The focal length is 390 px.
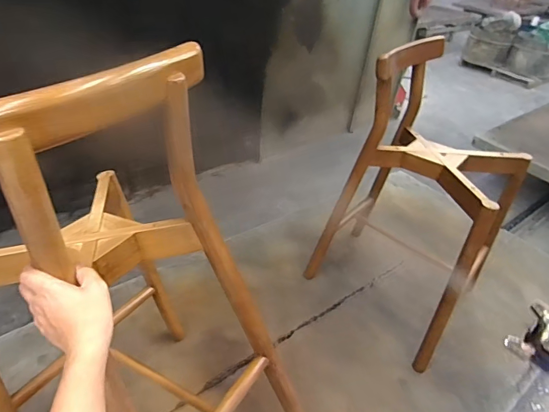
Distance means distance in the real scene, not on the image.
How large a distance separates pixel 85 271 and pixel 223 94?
86.61 inches

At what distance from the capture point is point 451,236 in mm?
1853

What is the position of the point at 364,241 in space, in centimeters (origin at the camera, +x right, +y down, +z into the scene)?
(37.9, 14.7, 167.5)

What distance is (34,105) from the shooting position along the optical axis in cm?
41.0

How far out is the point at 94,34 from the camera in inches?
76.82

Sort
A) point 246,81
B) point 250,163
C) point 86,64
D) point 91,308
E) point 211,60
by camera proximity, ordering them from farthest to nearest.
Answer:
point 250,163
point 246,81
point 211,60
point 86,64
point 91,308

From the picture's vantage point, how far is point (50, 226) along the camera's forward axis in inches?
18.19

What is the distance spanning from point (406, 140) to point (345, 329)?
26.80 inches

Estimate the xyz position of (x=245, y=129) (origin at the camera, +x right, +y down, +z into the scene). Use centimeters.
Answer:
(-20.8, -54.5, 278.8)

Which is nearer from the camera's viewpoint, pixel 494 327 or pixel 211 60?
pixel 494 327

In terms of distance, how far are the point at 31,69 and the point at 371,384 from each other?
2.031m

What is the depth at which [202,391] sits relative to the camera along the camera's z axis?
1.160 meters

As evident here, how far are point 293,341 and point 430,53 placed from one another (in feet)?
3.322

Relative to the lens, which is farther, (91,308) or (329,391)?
(329,391)

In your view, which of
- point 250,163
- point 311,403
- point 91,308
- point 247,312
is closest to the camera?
point 91,308

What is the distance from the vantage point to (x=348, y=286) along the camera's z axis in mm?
1519

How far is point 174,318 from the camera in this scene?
4.100 ft

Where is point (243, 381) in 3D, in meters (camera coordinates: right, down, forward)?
(-0.063, 0.351, 0.801)

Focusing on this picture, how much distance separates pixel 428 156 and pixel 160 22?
5.274 ft

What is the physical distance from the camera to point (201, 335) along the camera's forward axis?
1296 millimetres

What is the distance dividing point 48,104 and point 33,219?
0.429ft

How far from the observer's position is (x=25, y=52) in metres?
1.859

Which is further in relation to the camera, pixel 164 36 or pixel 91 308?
pixel 164 36
